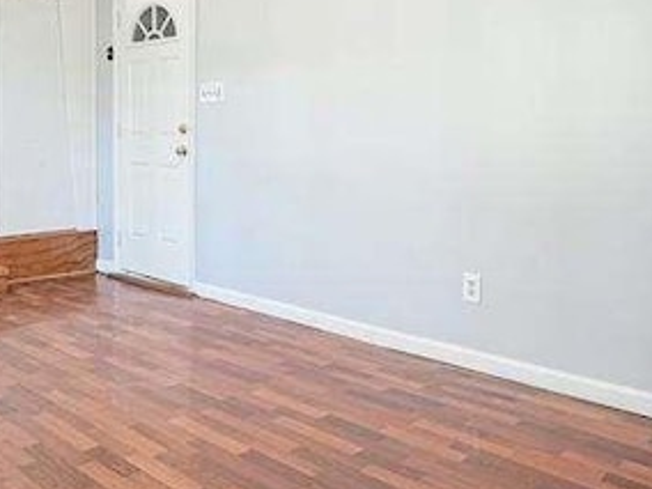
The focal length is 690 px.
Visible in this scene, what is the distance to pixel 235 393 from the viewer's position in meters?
2.94

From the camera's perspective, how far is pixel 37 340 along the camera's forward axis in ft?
11.5

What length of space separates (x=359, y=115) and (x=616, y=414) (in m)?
1.71

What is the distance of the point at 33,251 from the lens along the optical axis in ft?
15.8

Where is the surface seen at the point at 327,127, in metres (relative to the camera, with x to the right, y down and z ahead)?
(0.00, -0.64, 3.70)

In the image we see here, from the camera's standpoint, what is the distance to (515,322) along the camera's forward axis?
318 cm

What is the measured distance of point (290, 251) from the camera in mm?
3986

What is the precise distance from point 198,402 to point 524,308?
143 centimetres

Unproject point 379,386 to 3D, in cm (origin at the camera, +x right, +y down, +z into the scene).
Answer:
(21, 59, 309)

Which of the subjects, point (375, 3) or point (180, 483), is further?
point (375, 3)

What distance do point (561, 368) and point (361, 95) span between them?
154 centimetres

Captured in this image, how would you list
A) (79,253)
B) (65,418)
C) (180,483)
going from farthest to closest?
(79,253)
(65,418)
(180,483)

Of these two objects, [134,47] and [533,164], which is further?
[134,47]

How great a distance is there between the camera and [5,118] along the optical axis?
465cm

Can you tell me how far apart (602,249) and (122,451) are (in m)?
1.97

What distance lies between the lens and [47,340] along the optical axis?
3523mm

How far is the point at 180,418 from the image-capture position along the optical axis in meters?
2.67

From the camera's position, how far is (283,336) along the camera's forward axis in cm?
376

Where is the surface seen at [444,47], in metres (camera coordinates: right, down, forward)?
(0.54, -0.92, 3.19)

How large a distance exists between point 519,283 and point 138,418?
167 cm

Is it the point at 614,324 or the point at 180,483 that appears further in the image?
the point at 614,324

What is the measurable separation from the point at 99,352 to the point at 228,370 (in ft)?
2.23

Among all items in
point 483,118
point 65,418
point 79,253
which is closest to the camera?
point 65,418
